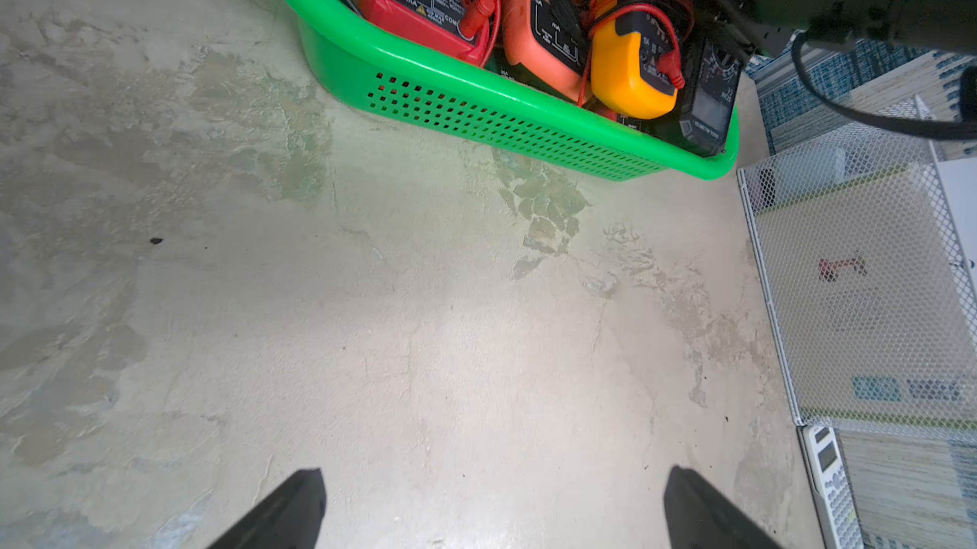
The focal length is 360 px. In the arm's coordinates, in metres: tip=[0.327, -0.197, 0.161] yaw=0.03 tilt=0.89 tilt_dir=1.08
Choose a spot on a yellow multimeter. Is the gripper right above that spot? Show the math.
Yellow multimeter: pixel (633, 86)
Where the gripper would land: (370, 434)
Error right in the picture: about 0.110 m
Error up in the picture: about 0.190 m
Picture right, in the arm's axes = (cos(yaw), sin(yaw)) = (cos(0.03), sin(0.03)) = (1.000, 0.030)
Picture up, in the arm's axes = (-sin(yaw), cos(yaw)) = (-0.030, 1.000)
Move = error right * picture right + error up * picture up = 0.110 * (1.000, 0.030) + 0.190 * (-0.030, 1.000) = (0.104, 0.193) m
Target = tip + move = (0.327, -0.197) + (0.104, 0.193) = (0.431, -0.004) m
Distance to move = sqrt(0.104^2 + 0.193^2) = 0.219 m
Lined up (within 0.02 m)? 0.219 >= 0.02, so no
